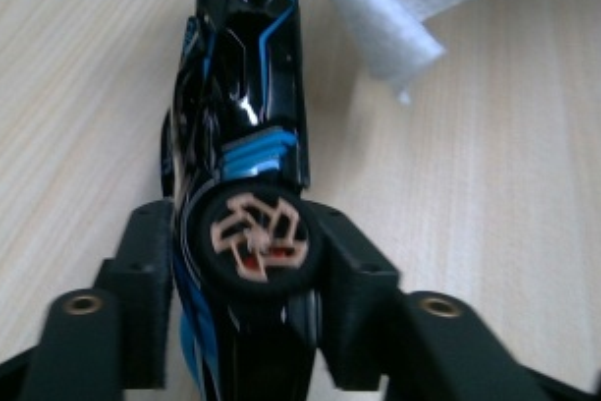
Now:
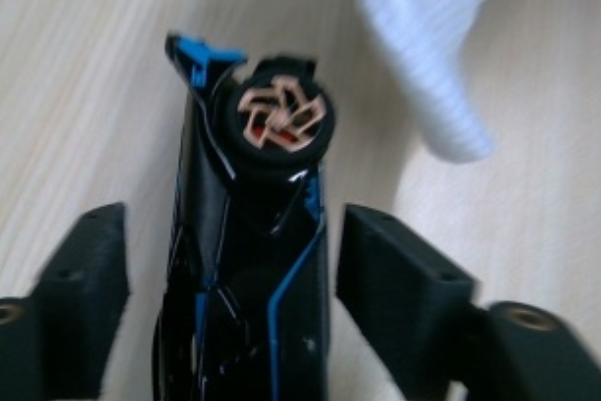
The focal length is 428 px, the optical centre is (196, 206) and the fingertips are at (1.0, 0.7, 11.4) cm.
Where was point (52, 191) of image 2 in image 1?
[32, 153]
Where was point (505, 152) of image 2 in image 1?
[434, 141]
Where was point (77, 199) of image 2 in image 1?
[56, 160]
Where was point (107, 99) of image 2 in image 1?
[93, 84]
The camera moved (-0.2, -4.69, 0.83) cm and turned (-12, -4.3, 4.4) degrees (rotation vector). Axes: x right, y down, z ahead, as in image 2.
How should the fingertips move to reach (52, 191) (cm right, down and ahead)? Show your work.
Same point in image 1: (32, 153)
Lens distortion: small
Without the rotation = (32, 153) rotated by (12, 4.3, -4.4) degrees = (54, 73)
Shift in y = 73 - 191 = -118 px
Pixels from centre = 73 - 206 = -133 px
Depth = (focal length * move down - pixels from centre * move ahead) / shift = (428 * (-4.69) - (-133) * 0.83) / (-118) = (-2007.32 - (-110.39)) / (-118) = -1896.93 / (-118) = 16.1 cm
Right of the camera = (x - centre x) * depth / focal length = (52 - 196) * 16.1 / 428 = -5.4 cm
Down from the camera = (y - centre y) * depth / focal length = (191 - 206) * 16.1 / 428 = -0.6 cm
From the fingertips = (right, down, depth) - fingertips = (-5.4, -0.6, 16.1) - (1.0, 0.7, 11.4) = (-6.4, -1.3, 4.7) cm
Would the fingertips close on that exact spot? no
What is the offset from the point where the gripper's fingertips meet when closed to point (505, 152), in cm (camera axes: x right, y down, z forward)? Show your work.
Same point in image 1: (434, 141)
Lens distortion: small
Without the rotation = (434, 141) rotated by (12, 4.3, -4.4) degrees = (485, 17)
Shift in y = 17 - 152 = -135 px
Pixels from centre = 17 - 206 = -189 px
Depth = (focal length * move down - pixels from centre * move ahead) / shift = (428 * (-4.69) - (-189) * 0.83) / (-135) = (-2007.32 - (-156.87)) / (-135) = -1850.45 / (-135) = 13.7 cm
Right of the camera = (x - centre x) * depth / focal length = (505 - 196) * 13.7 / 428 = 9.9 cm
Down from the camera = (y - centre y) * depth / focal length = (152 - 206) * 13.7 / 428 = -1.7 cm
From the fingertips = (right, down, depth) - fingertips = (9.9, -1.7, 13.7) - (1.0, 0.7, 11.4) = (8.9, -2.4, 2.3) cm
Would the fingertips close on that exact spot? no
